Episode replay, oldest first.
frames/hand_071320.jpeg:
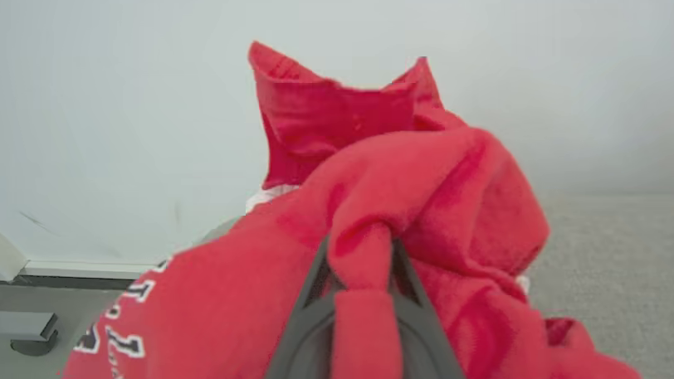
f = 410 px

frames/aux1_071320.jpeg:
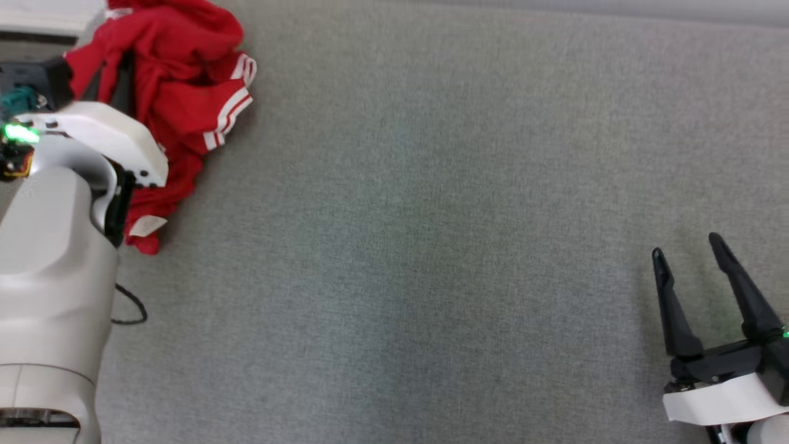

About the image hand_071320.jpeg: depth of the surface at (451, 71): 39.2 centimetres
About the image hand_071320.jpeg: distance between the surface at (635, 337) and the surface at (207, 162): 48.2 centimetres
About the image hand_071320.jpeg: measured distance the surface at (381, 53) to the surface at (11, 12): 39.4 centimetres
